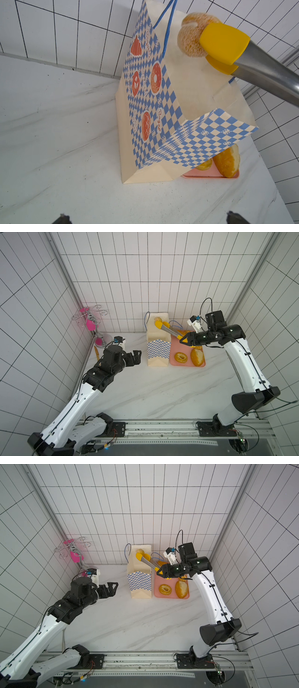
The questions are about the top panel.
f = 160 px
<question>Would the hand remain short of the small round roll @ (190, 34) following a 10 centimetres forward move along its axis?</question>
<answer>yes</answer>
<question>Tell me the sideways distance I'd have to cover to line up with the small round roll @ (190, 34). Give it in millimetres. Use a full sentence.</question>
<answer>Taken left-right from the claw, the small round roll @ (190, 34) is located 65 millimetres to the right.</answer>
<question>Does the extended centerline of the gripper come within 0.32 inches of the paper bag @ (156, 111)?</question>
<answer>no</answer>
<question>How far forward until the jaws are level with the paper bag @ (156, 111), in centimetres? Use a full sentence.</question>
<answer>To be level with the paper bag @ (156, 111), the gripper must still advance 16.5 centimetres.</answer>
